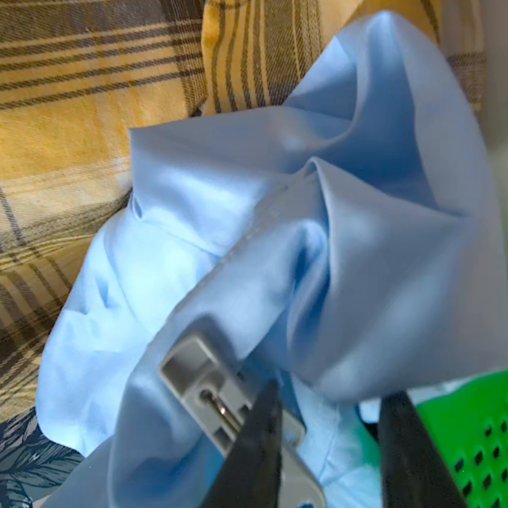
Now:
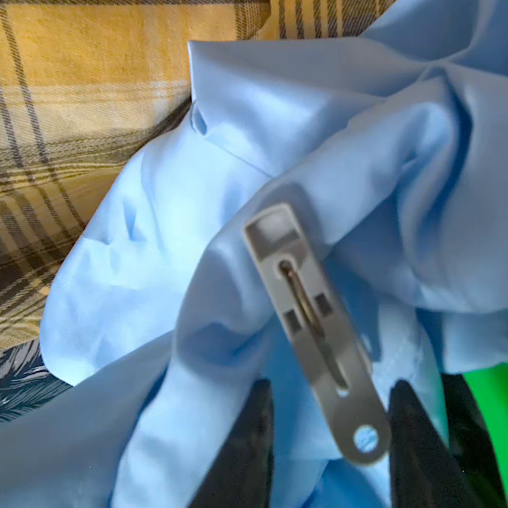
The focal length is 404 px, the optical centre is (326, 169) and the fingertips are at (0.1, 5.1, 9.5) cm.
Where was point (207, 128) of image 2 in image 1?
[142, 212]
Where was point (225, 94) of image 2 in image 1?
[155, 181]
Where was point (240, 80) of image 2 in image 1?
[168, 167]
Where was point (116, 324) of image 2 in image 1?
[103, 387]
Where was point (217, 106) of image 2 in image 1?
[149, 192]
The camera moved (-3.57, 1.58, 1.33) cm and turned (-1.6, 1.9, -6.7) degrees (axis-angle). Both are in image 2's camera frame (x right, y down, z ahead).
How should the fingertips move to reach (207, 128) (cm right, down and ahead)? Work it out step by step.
Match in image 1: (142, 212)
Lens distortion: small
Corrected for the turn = (142, 212) rotated by (1.6, -1.9, 6.7) degrees = (123, 178)
Shift in x = 123 − 207 = -84 px
Pixels from centre = 123 − 326 = -203 px
Depth = (focal length × move right − pixels from centre × move ahead) / shift = (404 × (-3.57) − (-203) × 1.33) / (-84) = (-1442.28 − (-269.99)) / (-84) = -1172.29 / (-84) = 14.0 cm
Right of the camera = (x − centre x) × depth / focal length = (207 − 326) × 14.0 / 404 = -4.1 cm
Down from the camera = (y − centre y) × depth / focal length = (128 − 169) × 14.0 / 404 = -1.4 cm
From the fingertips = (right, down, depth) − fingertips = (-4.1, -1.4, 14.0) − (0.1, 5.1, 9.5) = (-4.2, -6.5, 4.5) cm
Between the fingers? no
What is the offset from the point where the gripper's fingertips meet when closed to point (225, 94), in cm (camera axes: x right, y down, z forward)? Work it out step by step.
Match in image 1: (155, 181)
Lens distortion: small
Corrected for the turn = (155, 181) rotated by (1.6, -1.9, 6.7) degrees = (139, 149)
Shift in x = 139 − 225 = -86 px
Pixels from centre = 139 − 326 = -187 px
Depth = (focal length × move right − pixels from centre × move ahead) / shift = (404 × (-3.57) − (-187) × 1.33) / (-86) = (-1442.28 − (-248.71)) / (-86) = -1193.57 / (-86) = 13.9 cm
Right of the camera ≈ -3.5 cm
Down from the camera ≈ -2.4 cm
From the fingertips = (right, down, depth) − fingertips = (-3.5, -2.4, 13.9) − (0.1, 5.1, 9.5) = (-3.6, -7.5, 4.4) cm
Between the fingers? no
